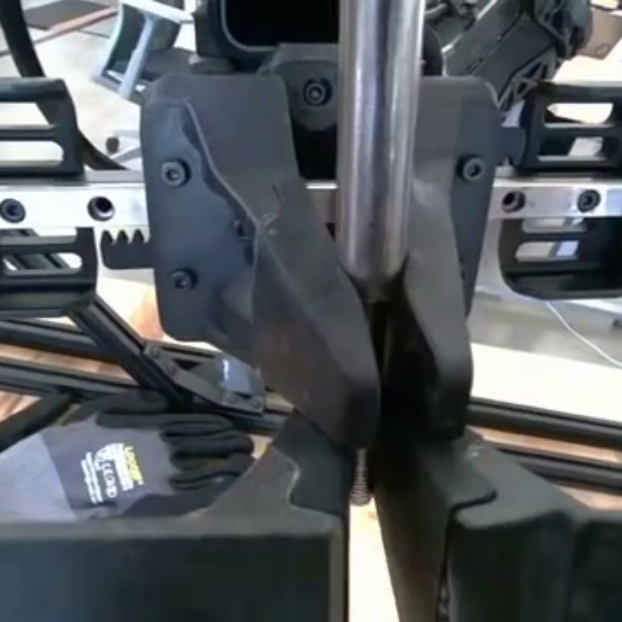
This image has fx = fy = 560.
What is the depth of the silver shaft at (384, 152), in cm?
8.1
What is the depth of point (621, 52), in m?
2.500
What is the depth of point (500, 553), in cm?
5.2
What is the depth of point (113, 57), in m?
2.126
